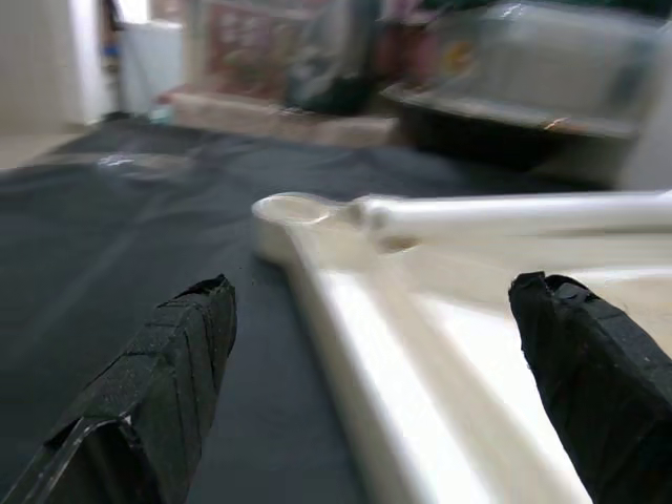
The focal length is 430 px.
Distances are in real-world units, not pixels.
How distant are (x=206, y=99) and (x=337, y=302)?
0.857 m

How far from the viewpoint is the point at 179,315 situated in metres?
0.081

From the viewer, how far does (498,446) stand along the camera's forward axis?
159mm

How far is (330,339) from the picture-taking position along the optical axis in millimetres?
217

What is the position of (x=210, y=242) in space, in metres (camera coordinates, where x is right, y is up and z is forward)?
(-0.097, 0.004, 0.317)

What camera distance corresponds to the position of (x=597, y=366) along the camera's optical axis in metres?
0.072

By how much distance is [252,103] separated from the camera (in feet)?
3.145

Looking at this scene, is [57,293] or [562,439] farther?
[57,293]

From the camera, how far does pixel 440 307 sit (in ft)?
0.788

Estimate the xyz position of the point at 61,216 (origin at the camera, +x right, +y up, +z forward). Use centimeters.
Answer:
(-20.9, 2.3, 31.8)

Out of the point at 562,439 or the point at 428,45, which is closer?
the point at 562,439

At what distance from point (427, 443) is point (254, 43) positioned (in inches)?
37.32

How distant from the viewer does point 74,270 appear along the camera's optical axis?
260mm

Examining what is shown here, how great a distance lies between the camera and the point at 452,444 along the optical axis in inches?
6.13

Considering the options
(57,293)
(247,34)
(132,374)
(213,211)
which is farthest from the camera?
(247,34)

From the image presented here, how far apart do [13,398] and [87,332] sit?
46mm

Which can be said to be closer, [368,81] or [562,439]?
[562,439]

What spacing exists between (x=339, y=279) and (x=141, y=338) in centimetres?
17.8

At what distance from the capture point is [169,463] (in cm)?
6.7

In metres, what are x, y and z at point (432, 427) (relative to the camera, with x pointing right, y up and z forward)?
(0.034, -0.068, 0.160)

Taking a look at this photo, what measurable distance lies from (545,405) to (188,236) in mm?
283

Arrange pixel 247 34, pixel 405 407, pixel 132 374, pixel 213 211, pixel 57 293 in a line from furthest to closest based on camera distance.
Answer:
pixel 247 34 → pixel 213 211 → pixel 57 293 → pixel 405 407 → pixel 132 374

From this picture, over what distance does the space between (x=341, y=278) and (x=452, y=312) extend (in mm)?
65
